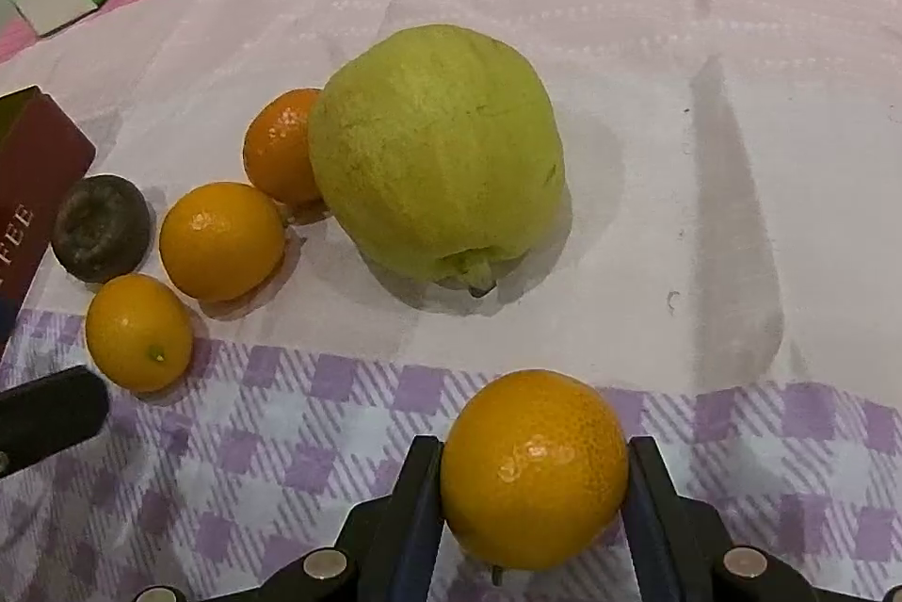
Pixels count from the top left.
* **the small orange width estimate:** 3.5 cm
